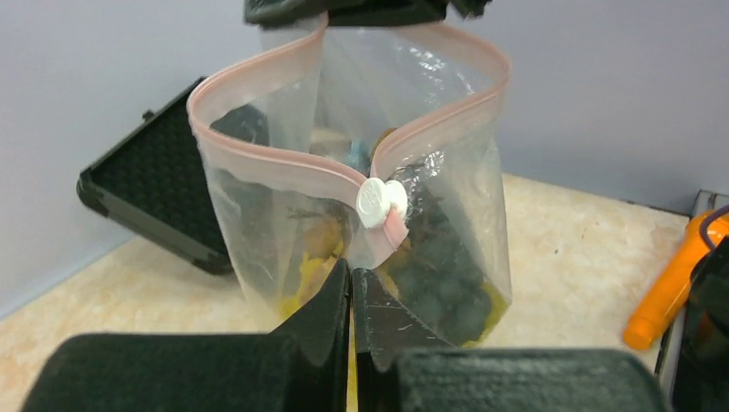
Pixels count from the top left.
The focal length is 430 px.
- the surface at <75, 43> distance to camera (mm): 576
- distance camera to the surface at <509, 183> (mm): 701
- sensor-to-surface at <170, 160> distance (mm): 591
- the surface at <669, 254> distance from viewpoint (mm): 541
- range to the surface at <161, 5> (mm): 656
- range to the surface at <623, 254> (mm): 549
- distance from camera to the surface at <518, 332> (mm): 470
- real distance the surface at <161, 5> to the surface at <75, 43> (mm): 145
